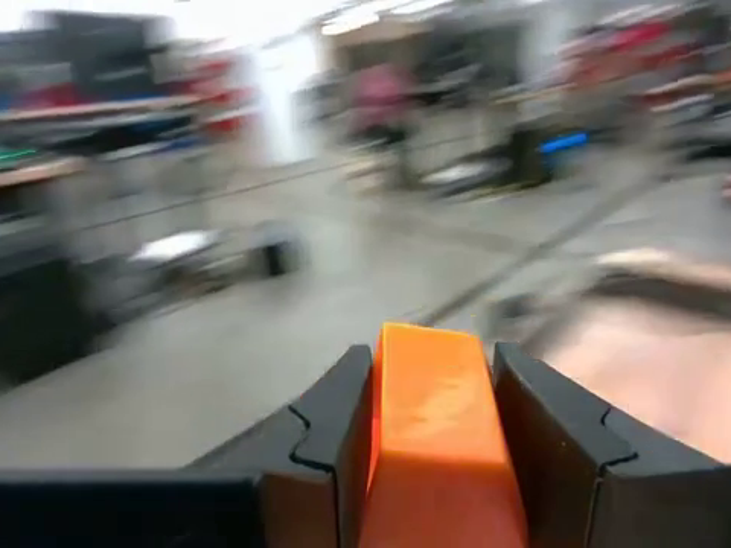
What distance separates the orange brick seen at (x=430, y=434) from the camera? Roughly 0.076 metres from the viewpoint.
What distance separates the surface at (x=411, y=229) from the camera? Roughly 3.582 metres from the viewpoint.
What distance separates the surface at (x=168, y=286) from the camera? Roughly 3.041 metres from the viewpoint.
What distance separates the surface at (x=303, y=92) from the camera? Roughly 4.878 metres from the viewpoint.
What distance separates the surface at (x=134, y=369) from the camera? Roughly 2.196 metres from the viewpoint.
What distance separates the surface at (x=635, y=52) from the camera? Roughly 3.993 metres from the viewpoint.
